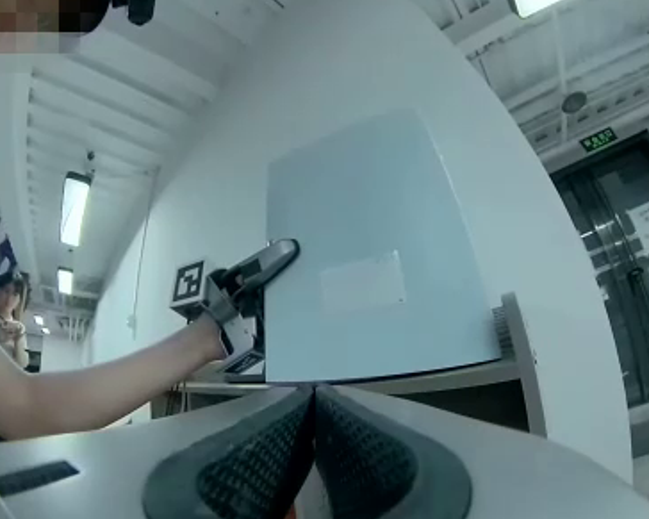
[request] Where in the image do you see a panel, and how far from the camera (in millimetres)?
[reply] (373, 252), 305 millimeters
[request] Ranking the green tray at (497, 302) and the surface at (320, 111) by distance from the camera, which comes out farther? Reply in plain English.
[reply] I can't find the green tray in this picture.
